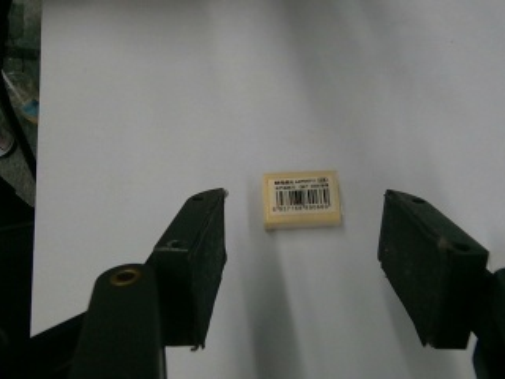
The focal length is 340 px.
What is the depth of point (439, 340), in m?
0.07
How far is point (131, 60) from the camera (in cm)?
18.6
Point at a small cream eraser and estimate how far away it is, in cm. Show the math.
Location: (300, 193)
Edge pixels: (264, 201), (339, 198)
Size in the image = √((339 − 264)² + (201 − 198)²) = 75 px
Actual size ≈ 3.1 cm
Depth = focal length × actual size ÷ size in the image = 340 × 3.1 ÷ 75 = 14.1 cm
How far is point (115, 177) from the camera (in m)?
0.16
